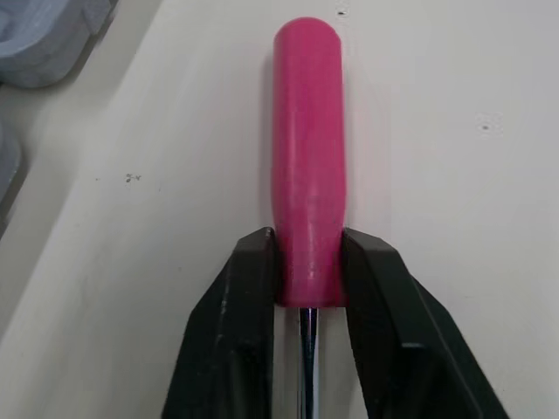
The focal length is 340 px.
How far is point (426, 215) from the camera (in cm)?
10.7
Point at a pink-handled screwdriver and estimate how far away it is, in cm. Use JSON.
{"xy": [306, 131], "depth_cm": 9.7}
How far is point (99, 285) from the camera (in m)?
0.095
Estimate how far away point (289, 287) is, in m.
0.088
